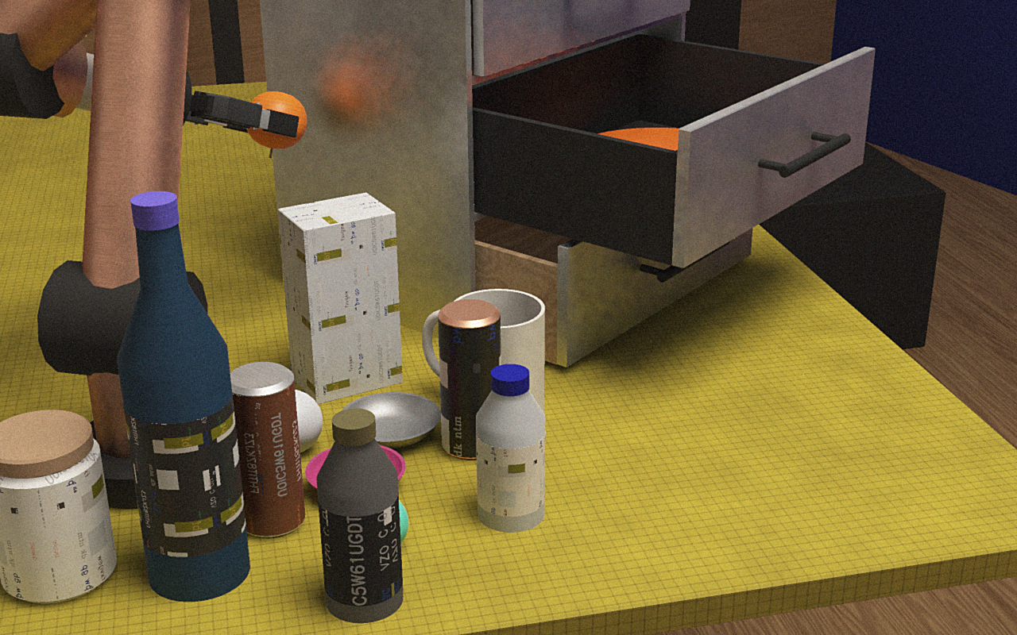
closest between point <551, 245> and the bottle @ <359, 522> = bottle @ <359, 522>
the can @ <268, 448>/point <545, 250> farther from lens = point <545, 250>
more distant: point <596, 459> or point <1014, 34> = point <1014, 34>
the bowl @ <400, 417> distance from lens (m) = 1.2
greater camera distance (point <298, 489>, point <592, 323>) = point <592, 323>
range to point <302, 393> (m) = 1.2
Euclidean the bottle @ <359, 522>–the bowl @ <400, 417> (m) = 0.3
